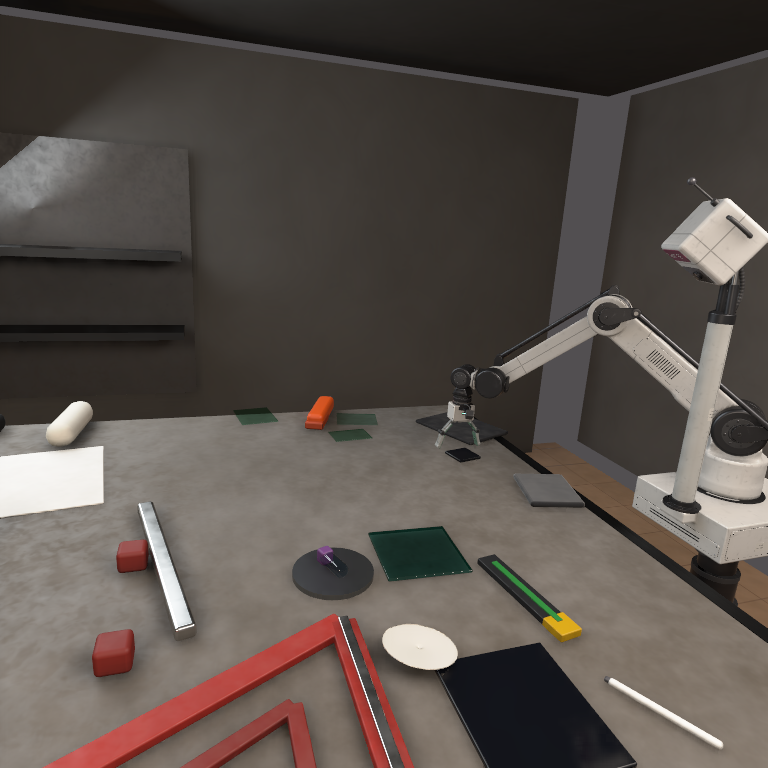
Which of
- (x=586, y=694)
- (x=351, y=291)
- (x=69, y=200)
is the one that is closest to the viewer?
(x=586, y=694)

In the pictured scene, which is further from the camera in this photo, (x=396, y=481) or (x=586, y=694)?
(x=396, y=481)

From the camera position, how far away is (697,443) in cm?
137.7

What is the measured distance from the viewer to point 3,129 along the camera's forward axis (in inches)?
104.53

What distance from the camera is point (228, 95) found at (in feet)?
9.510

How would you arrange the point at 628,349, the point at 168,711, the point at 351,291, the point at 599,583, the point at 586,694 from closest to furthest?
the point at 168,711
the point at 586,694
the point at 599,583
the point at 628,349
the point at 351,291

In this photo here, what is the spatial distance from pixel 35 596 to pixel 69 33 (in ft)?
8.756

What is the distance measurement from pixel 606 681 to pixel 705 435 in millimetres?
679

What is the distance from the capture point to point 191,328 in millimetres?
3135

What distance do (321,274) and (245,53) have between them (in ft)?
3.860

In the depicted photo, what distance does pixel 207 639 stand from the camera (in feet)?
3.401

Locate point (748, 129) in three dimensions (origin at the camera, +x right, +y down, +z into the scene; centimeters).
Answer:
(191.1, -133.4, 295.2)

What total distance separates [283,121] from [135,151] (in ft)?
2.527

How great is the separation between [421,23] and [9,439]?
248.0 cm

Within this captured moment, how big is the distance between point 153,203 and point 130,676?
2546 mm

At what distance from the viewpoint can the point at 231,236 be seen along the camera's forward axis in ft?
10.127

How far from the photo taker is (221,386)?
3.292 metres

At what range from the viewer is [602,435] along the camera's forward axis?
4112 mm

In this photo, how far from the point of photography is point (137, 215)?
2904mm

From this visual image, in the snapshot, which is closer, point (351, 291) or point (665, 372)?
point (665, 372)

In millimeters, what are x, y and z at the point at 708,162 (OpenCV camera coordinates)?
(1837, -1254, 3189)

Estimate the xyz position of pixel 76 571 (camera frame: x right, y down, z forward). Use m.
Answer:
(-0.661, 0.403, 1.211)

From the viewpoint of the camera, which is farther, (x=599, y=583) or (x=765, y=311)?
(x=765, y=311)
